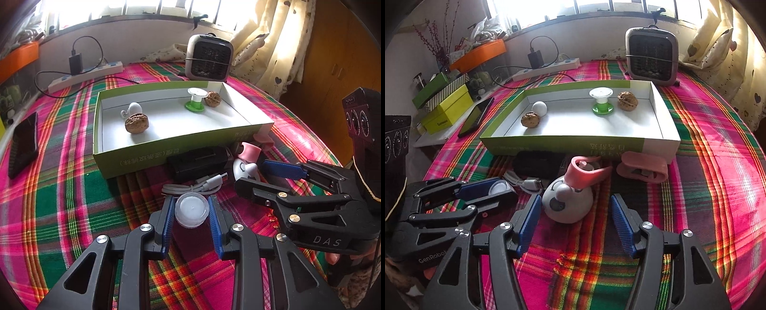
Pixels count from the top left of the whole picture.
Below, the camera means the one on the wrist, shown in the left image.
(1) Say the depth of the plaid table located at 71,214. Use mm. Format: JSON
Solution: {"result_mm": 98}
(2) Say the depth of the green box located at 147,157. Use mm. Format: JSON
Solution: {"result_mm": 131}
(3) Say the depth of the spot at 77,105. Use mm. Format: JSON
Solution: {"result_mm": 208}
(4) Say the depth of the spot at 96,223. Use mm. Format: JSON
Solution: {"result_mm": 101}
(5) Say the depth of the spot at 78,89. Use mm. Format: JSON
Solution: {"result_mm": 264}
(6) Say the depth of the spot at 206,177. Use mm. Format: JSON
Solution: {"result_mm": 142}
